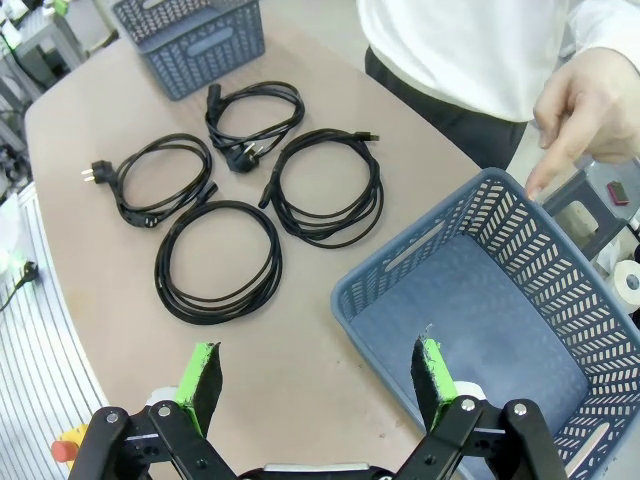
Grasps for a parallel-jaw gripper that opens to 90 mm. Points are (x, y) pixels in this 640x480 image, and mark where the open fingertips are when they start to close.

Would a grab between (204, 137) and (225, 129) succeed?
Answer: Yes

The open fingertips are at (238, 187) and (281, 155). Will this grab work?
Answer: No

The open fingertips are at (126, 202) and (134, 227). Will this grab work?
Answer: No

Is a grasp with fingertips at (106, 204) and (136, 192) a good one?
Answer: Yes

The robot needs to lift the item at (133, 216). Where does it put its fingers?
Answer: [[108, 215], [138, 190]]

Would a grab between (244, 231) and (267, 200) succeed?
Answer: No

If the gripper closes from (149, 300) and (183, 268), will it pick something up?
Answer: Yes

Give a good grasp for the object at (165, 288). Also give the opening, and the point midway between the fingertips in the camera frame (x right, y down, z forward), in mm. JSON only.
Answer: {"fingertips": [[163, 314], [191, 286]], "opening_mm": 51, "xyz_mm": [-178, 65, 428]}

